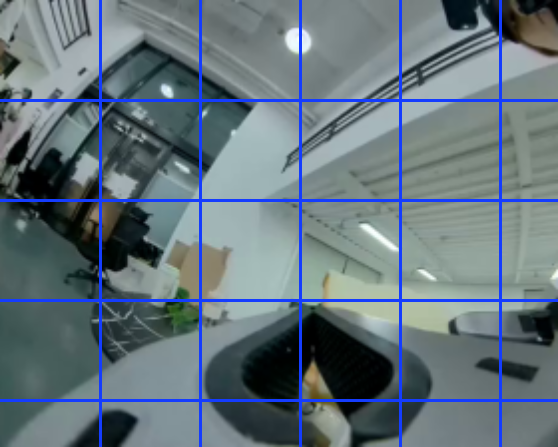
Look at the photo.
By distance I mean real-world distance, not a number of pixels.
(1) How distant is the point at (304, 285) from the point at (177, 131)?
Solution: 14.4 feet
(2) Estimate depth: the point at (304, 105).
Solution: 13.6 feet
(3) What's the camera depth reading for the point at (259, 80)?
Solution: 12.0 feet
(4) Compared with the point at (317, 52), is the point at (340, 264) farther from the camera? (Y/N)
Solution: Y
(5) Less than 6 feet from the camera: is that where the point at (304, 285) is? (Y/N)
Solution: N
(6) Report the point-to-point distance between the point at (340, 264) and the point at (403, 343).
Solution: 16.6 feet
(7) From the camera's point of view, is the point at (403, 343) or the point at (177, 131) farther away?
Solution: The point at (177, 131)
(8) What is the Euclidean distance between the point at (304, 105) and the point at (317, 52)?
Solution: 4.4 feet
